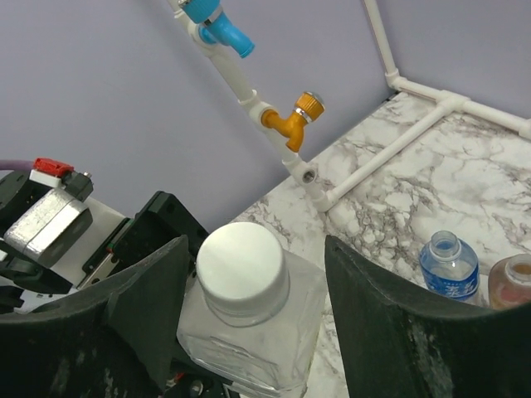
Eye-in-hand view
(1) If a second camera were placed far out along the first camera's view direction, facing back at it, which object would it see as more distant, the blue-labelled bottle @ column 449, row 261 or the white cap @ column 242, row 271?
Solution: the white cap
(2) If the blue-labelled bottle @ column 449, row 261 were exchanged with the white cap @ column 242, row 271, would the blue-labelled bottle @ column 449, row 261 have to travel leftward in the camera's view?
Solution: yes
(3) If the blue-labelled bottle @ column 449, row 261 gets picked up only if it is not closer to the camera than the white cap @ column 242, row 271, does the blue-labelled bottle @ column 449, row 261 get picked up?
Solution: yes
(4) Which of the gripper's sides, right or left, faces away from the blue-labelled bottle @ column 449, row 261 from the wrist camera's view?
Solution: left
